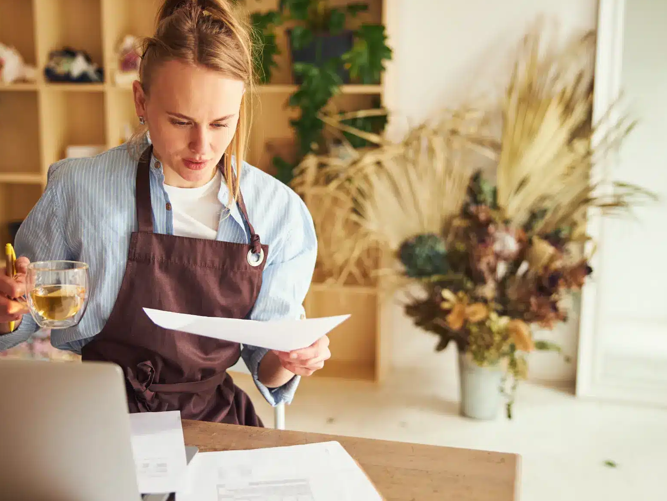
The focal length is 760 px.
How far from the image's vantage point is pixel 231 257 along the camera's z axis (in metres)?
1.46

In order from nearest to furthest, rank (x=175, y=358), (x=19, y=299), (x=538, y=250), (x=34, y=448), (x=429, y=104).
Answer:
(x=34, y=448)
(x=19, y=299)
(x=175, y=358)
(x=538, y=250)
(x=429, y=104)

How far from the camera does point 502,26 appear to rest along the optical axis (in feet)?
11.1

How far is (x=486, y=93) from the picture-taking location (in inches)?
136

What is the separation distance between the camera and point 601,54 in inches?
128

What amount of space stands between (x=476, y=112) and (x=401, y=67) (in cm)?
46

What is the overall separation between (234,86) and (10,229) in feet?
9.64

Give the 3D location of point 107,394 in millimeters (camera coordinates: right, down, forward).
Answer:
(-247, 158, 825)

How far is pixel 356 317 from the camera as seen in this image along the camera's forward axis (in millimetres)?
3805

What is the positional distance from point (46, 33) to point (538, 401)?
9.41 ft

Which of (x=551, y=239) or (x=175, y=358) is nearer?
(x=175, y=358)

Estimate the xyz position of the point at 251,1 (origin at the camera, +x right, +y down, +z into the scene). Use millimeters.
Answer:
(-380, -1148, 3494)

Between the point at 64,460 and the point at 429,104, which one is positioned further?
the point at 429,104

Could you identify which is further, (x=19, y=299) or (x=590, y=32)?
(x=590, y=32)

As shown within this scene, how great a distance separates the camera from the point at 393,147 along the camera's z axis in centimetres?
313

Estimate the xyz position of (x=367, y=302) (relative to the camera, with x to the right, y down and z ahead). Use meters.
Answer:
(0.17, 0.25, 3.79)

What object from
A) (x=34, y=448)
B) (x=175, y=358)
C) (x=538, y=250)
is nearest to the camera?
(x=34, y=448)

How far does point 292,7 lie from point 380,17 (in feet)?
1.49

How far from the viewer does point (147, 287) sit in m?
1.42

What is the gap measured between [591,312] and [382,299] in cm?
93

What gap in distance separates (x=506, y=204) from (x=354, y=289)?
0.80 metres

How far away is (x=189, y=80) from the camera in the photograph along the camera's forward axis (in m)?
1.32

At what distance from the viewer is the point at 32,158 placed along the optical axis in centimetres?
400
